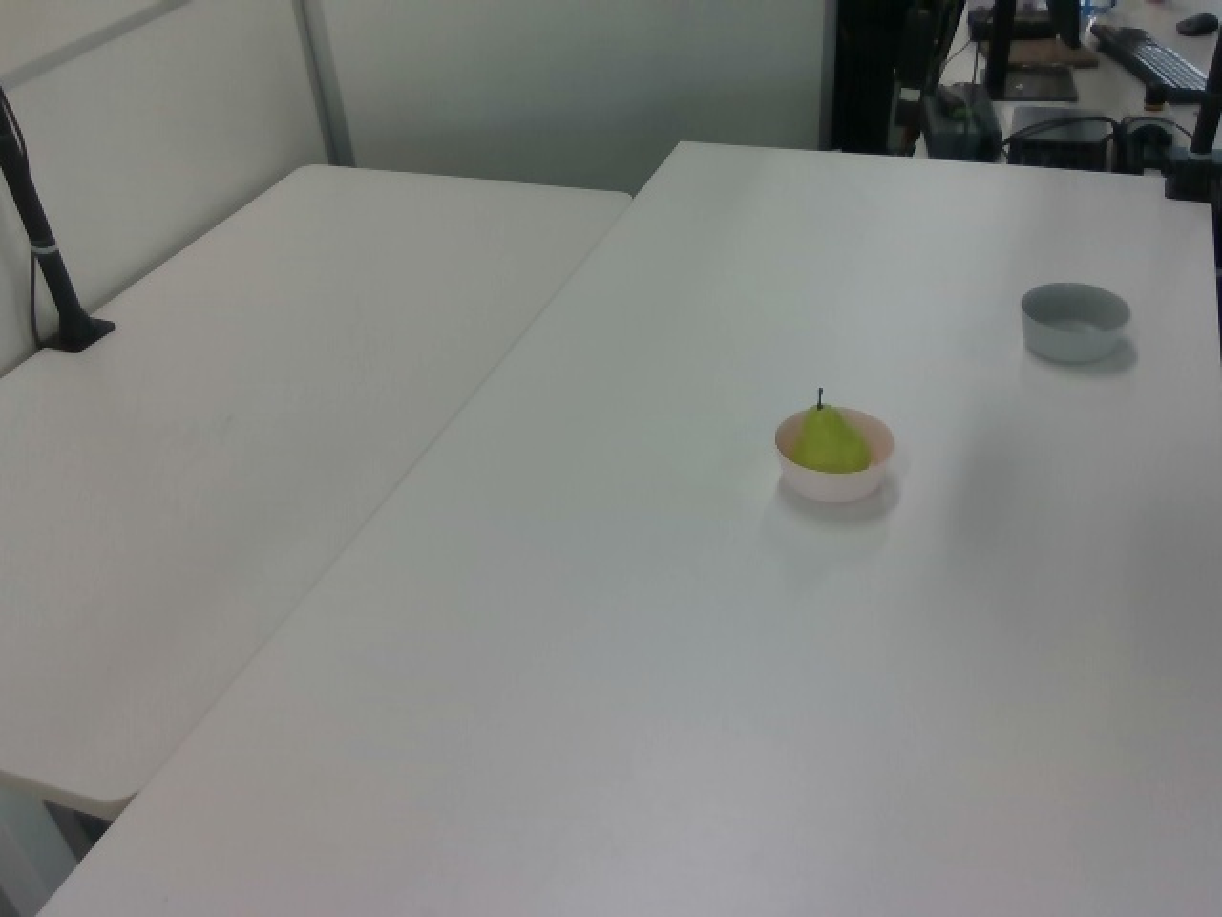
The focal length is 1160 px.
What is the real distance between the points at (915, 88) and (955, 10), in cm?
8.4
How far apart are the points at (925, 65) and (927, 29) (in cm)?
2.9
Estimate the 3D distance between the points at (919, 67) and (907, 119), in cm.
10.1
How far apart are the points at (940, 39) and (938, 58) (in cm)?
1.6
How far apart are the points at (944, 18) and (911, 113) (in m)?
0.08
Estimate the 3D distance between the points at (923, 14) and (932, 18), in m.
0.009
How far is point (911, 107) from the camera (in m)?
1.02
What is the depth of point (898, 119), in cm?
103.5
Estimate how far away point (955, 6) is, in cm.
102.7
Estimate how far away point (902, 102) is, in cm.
102.5
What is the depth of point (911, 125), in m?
1.04
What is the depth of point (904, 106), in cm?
102.6
